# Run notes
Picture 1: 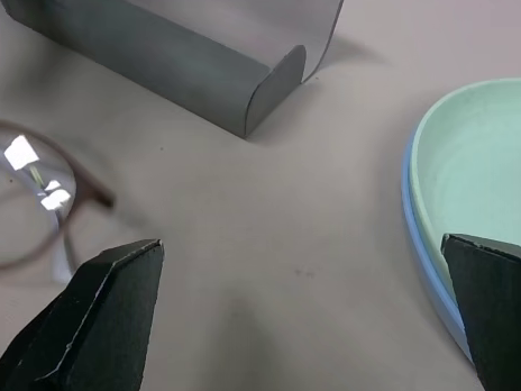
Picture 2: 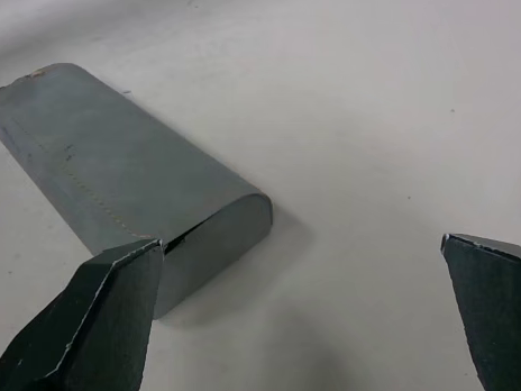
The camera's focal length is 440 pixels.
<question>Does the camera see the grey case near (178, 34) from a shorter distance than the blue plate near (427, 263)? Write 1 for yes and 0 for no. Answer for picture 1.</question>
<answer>0</answer>
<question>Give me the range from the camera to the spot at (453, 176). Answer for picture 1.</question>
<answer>Around 0.184 metres</answer>
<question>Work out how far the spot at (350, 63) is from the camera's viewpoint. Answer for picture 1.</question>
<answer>Around 0.236 metres</answer>
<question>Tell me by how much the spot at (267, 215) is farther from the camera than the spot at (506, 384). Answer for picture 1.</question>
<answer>Around 0.088 metres</answer>
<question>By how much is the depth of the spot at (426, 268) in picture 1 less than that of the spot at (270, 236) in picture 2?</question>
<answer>0.030 metres</answer>
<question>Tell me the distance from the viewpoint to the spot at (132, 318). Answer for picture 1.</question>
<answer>Around 0.081 metres</answer>
